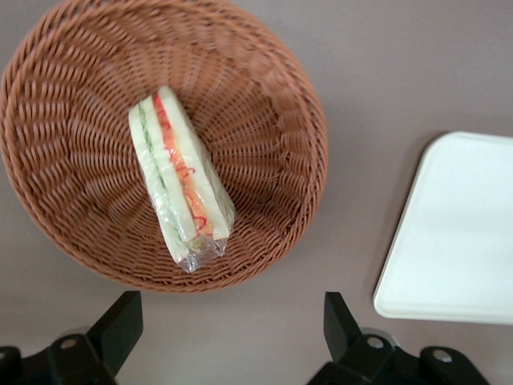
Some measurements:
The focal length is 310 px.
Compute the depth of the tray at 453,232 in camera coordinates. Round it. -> The tray at 453,232 has a depth from the camera of 40 centimetres.
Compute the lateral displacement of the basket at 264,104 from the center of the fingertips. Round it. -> The horizontal offset in the image from the tool tip to the basket at 264,104 is 2 centimetres to the right.
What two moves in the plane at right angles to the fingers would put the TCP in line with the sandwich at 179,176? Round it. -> The sideways and vertical offset from the gripper's axis to the sandwich at 179,176 is 5 centimetres to the left and 5 centimetres up.
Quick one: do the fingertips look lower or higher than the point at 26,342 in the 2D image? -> The fingertips are higher in the 2D image.
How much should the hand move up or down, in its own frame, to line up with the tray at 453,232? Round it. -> The up/down offset of the tray at 453,232 from the tool axis, in the gripper frame, is 3 centimetres down.
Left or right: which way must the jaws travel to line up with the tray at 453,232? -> For alignment with the tray at 453,232, the direction of travel is right.
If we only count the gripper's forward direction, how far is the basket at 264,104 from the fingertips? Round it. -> The gripper's remaining advance to be level with the basket at 264,104 is 17 centimetres.
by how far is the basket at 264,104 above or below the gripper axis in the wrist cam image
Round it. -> On the wrist cam picture, the basket at 264,104 is away from where the fingers aim, vertically, by 12 centimetres up.
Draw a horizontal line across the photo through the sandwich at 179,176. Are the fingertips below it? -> Yes.
